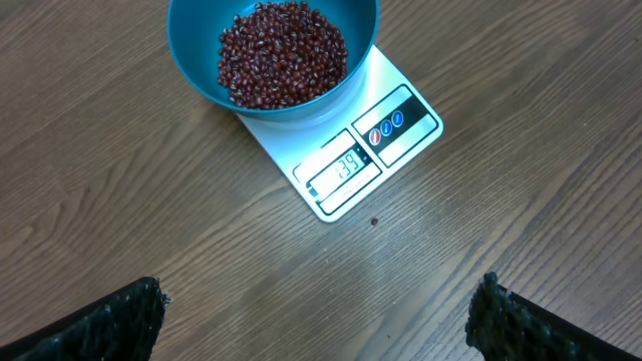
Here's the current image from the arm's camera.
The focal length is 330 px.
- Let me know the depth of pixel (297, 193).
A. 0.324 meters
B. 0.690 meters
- A.
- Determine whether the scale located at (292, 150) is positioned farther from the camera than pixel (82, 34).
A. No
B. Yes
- A.
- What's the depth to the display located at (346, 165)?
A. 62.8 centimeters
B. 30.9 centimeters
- B.
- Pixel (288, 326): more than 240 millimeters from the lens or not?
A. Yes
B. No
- A.
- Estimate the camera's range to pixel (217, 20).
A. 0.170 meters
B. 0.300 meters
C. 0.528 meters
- B.
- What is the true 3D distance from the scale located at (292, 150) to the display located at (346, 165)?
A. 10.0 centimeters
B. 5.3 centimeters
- B.
